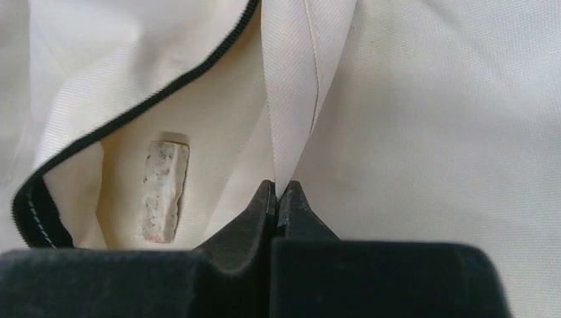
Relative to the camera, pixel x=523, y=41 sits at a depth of 0.14 m.
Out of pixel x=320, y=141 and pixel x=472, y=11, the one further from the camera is pixel x=320, y=141.
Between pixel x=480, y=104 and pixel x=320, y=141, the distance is 0.07 m.
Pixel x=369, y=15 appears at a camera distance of 0.17 m.
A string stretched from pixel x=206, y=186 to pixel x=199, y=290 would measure 0.18 m.
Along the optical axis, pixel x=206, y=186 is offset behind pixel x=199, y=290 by 0.18 m.
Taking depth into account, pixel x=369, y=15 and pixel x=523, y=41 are 0.07 m apart.
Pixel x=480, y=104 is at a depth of 0.15 m.
